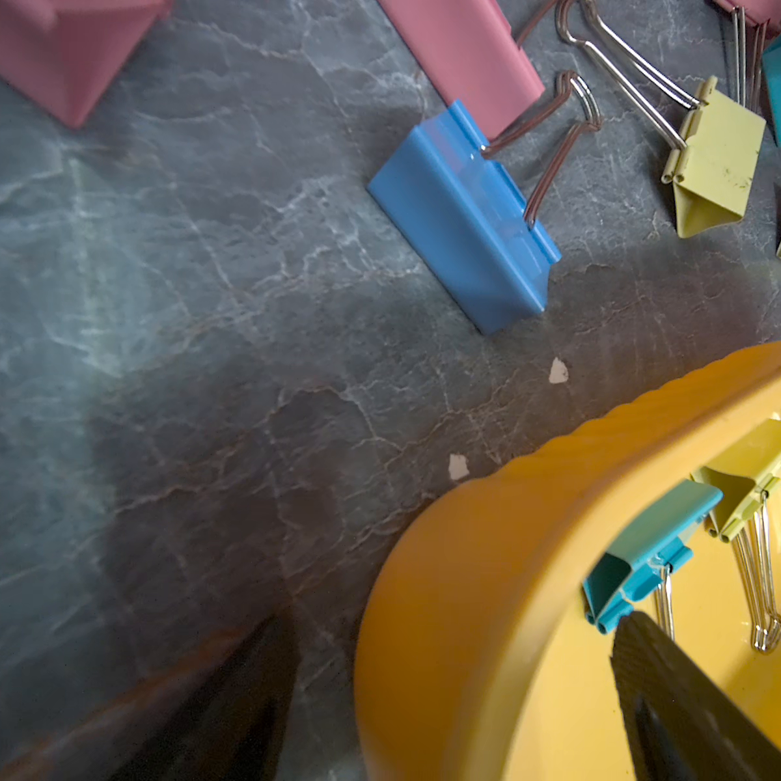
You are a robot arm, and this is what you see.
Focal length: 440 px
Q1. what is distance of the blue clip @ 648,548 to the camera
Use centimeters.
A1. Around 12.8 cm.

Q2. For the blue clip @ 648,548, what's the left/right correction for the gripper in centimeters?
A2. Right: 5.6 cm.

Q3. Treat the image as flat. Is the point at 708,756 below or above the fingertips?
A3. Below.

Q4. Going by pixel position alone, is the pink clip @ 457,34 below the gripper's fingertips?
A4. No.

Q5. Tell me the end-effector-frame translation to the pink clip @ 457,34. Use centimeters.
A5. Right: 0.1 cm, up: 11.4 cm, forward: 8.5 cm.

